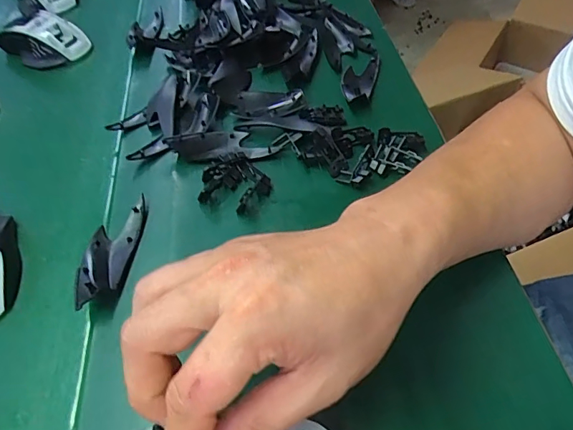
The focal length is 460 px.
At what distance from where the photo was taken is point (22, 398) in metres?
0.292

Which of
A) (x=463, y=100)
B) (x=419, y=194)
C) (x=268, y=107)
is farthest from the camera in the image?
(x=463, y=100)

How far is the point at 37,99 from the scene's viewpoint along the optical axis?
1.587 ft

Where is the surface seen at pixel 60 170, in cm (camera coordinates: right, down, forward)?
(-20.6, -4.1, 42.8)

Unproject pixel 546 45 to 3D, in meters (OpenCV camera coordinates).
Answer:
(0.883, -0.574, 1.522)

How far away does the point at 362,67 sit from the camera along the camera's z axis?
0.496 meters

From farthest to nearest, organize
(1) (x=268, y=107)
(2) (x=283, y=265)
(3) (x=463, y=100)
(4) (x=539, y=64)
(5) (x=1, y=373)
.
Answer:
(4) (x=539, y=64), (3) (x=463, y=100), (1) (x=268, y=107), (5) (x=1, y=373), (2) (x=283, y=265)

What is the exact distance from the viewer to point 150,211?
369 millimetres

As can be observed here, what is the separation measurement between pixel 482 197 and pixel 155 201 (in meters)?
0.248

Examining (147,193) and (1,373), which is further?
(147,193)

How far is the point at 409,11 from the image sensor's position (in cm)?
171.9

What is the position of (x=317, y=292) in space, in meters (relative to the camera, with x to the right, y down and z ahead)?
(0.014, 0.034, 0.199)

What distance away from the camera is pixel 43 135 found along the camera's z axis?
0.456 m

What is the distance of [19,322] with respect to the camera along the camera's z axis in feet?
1.057

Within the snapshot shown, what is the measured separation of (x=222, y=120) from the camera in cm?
44.6

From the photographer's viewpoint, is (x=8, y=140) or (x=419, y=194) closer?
(x=419, y=194)

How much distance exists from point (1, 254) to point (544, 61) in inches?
67.40

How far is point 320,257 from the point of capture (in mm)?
215

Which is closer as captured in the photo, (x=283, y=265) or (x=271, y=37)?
(x=283, y=265)

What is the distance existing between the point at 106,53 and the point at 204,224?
0.959 feet

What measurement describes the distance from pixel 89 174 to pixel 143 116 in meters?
0.075

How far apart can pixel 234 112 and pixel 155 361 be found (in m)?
0.292

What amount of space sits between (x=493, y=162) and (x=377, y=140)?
0.132m
